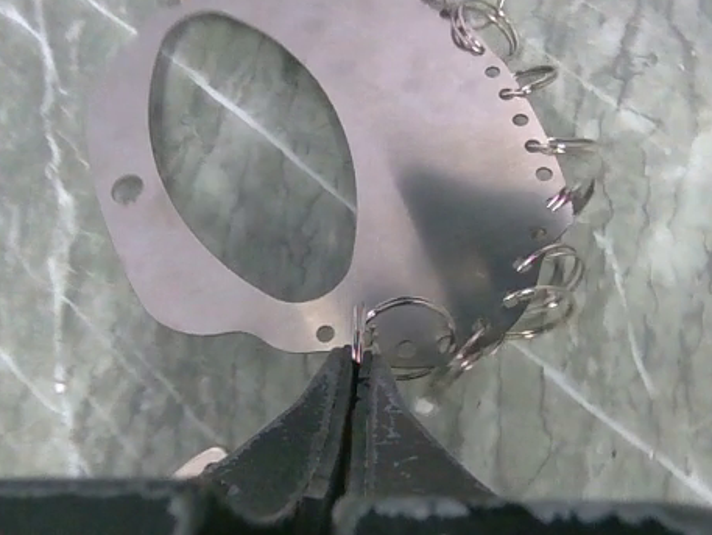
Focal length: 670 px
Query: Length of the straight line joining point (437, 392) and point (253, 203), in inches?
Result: The real-world distance between point (437, 392) and point (253, 203) is approximately 3.2 in.
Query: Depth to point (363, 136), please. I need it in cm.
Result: From where the picture was taken, point (363, 136) is about 20.4 cm away.
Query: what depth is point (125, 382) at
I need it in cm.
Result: The distance from the camera to point (125, 382) is 20.0 cm.
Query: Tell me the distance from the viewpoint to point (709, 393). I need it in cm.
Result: The range from the camera to point (709, 393) is 16.4 cm.
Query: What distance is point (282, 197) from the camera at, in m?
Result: Point (282, 197) appears at a camera distance of 0.207 m.
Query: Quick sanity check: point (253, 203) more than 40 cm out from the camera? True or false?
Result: false
